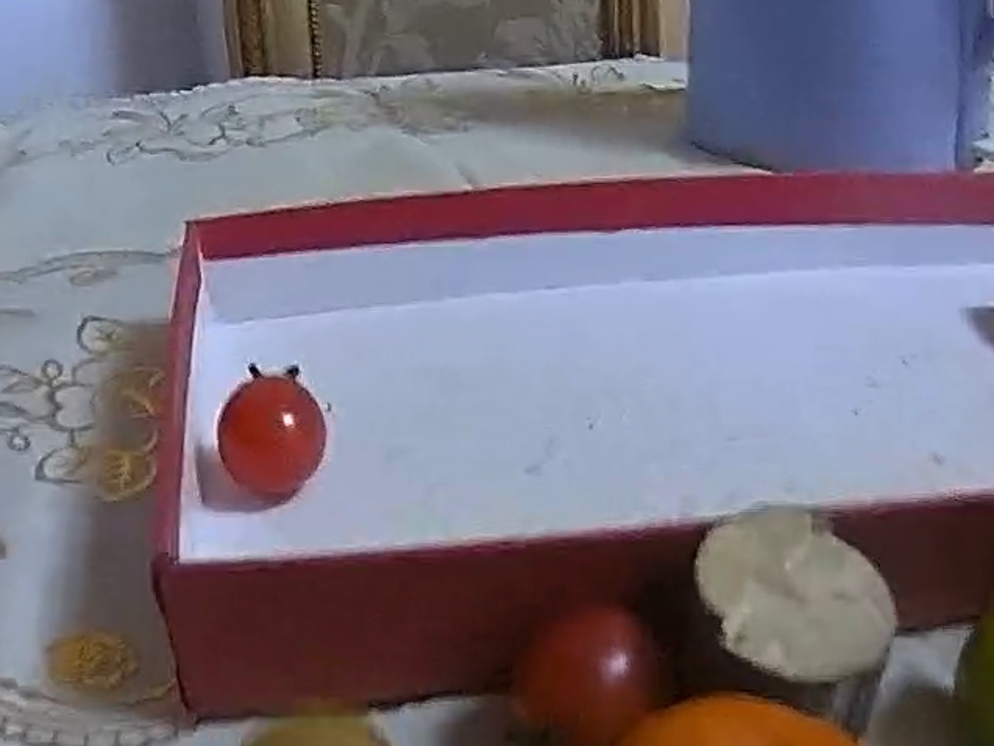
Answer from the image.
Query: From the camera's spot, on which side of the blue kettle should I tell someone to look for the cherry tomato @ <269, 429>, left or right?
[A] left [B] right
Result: [A]
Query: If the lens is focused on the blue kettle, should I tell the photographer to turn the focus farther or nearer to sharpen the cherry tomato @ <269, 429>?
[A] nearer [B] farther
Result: [A]
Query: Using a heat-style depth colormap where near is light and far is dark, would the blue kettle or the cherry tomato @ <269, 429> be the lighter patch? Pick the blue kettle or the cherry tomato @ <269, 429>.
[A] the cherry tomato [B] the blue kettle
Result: [A]
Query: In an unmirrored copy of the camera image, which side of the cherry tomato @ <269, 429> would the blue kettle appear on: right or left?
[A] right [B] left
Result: [A]
